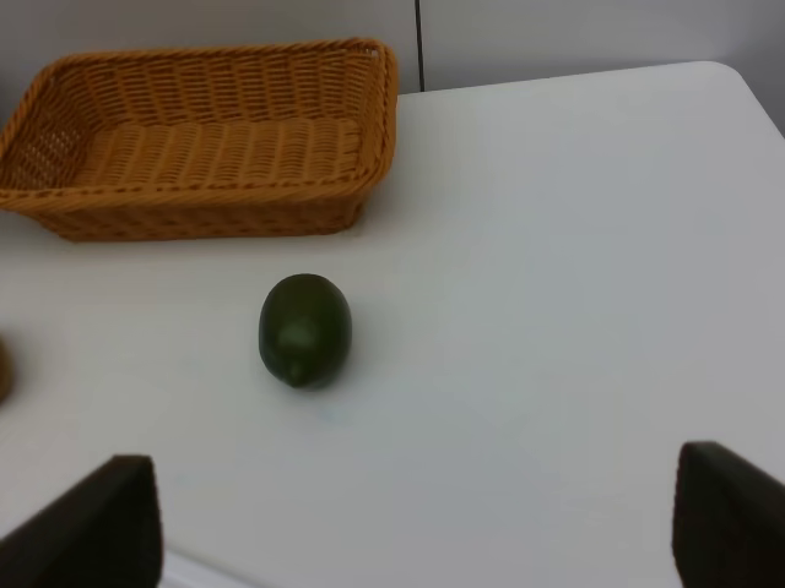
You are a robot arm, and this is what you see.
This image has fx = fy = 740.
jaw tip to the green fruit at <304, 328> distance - 30.1 cm.
